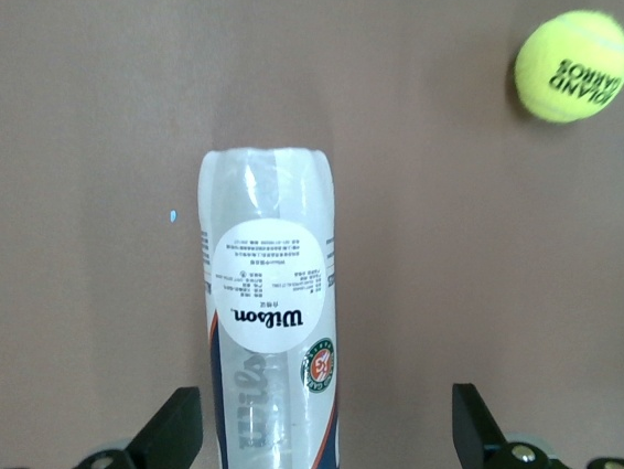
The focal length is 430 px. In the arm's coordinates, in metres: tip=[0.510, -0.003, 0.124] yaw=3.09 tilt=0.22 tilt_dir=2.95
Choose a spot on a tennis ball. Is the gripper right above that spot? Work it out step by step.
Tennis ball: pixel (571, 66)
Going straight down, the gripper lands at: (307, 333)
Offset right in the image ≈ 0.166 m
Offset up in the image ≈ 0.146 m
Image right, in the arm's axes = (cos(yaw), sin(yaw)) = (cos(3.09), sin(3.09)) = (-0.999, 0.052)
Image up, in the arm's axes = (-sin(yaw), cos(yaw)) = (-0.052, -0.999)
Move = offset right · image right + offset up · image up = 0.166 · (-0.999, 0.052) + 0.146 · (-0.052, -0.999) = (-0.173, -0.137) m
Target = tip + move = (0.510, -0.003) + (-0.173, -0.137) = (0.337, -0.140) m
Distance to move = √((-0.173)² + (-0.137)²) = 0.221 m
Lined up (within 0.02 m)? 0.221 ≥ 0.02, so no
